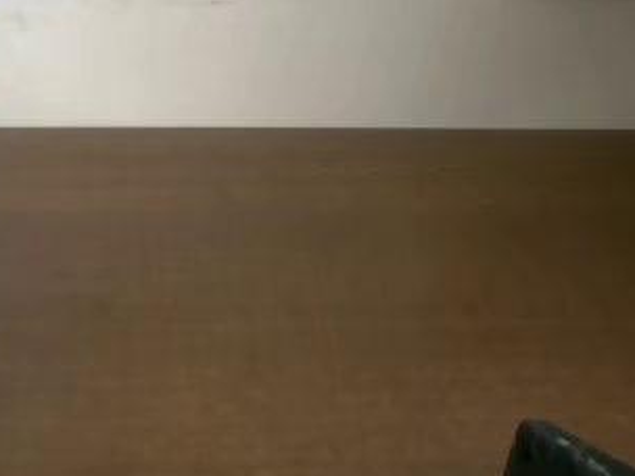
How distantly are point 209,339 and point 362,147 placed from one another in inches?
12.29

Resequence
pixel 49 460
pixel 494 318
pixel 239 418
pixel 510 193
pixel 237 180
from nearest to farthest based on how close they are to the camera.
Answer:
pixel 49 460 → pixel 239 418 → pixel 494 318 → pixel 237 180 → pixel 510 193

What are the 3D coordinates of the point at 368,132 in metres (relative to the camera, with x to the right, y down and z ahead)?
(0.045, -0.101, 0.669)

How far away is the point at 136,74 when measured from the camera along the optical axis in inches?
23.24

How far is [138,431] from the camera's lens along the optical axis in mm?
311

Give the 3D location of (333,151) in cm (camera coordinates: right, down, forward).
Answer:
(1.1, -7.8, 61.9)

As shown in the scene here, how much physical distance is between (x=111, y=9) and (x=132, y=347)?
333mm

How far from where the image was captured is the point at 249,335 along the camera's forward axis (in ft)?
1.254

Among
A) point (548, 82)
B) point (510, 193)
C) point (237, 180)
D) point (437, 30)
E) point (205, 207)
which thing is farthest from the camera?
point (548, 82)

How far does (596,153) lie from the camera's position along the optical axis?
691mm

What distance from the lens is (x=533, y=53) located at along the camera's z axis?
0.682 metres

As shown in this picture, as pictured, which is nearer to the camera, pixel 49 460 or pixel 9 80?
pixel 49 460

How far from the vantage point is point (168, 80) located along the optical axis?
602 millimetres

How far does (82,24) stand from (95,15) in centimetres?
1.3

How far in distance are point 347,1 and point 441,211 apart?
0.210 m

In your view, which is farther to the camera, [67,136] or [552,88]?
[552,88]

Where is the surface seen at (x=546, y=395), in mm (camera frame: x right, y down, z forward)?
(113, 80, 382)

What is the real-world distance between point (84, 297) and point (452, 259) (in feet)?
0.806

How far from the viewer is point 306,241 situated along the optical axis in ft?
1.571

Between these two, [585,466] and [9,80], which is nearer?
[585,466]

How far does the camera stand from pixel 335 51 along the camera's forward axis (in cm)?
62.8

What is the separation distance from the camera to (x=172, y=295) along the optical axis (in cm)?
40.3

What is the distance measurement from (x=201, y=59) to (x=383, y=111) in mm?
185
